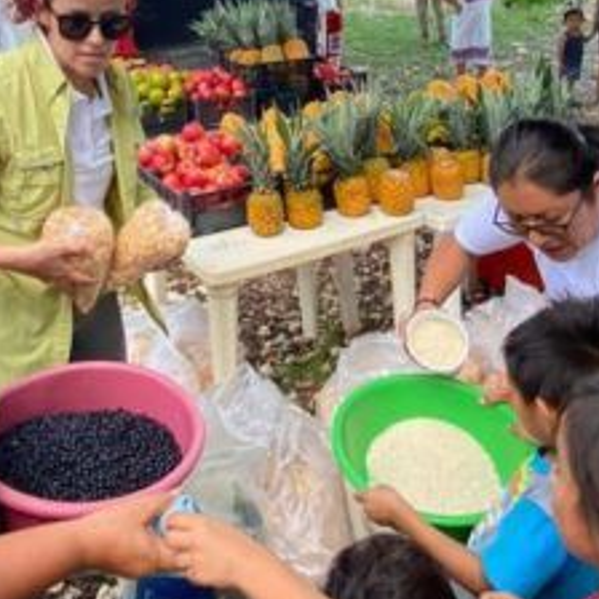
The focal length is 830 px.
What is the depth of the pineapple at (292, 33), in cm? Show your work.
Endpoints: (287, 2), (298, 61)
Actual span ~ 34.0 cm
Apparent span = sqrt((298 - 287)**2 + (61 - 2)**2) = 60 px
Depth = focal length * actual span / apparent span = 830 * 34.0 / 60 = 470.3 cm
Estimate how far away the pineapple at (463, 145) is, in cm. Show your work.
Endpoints: (457, 96), (468, 183)
Actual span ~ 39.6 cm
Apparent span = sqrt((468 - 457)**2 + (183 - 96)**2) = 88 px
Depth = focal length * actual span / apparent span = 830 * 39.6 / 88 = 373.5 cm
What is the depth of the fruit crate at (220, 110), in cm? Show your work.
Endpoints: (191, 116), (253, 110)
Actual span ~ 34.1 cm
Apparent span = sqrt((253 - 191)**2 + (116 - 110)**2) = 62 px
Depth = focal length * actual span / apparent span = 830 * 34.1 / 62 = 456.5 cm
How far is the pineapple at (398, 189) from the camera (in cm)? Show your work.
Endpoints: (396, 167), (396, 216)
Actual span ~ 20.4 cm
Apparent span = 216 - 167 = 49 px
Depth = focal length * actual span / apparent span = 830 * 20.4 / 49 = 345.6 cm
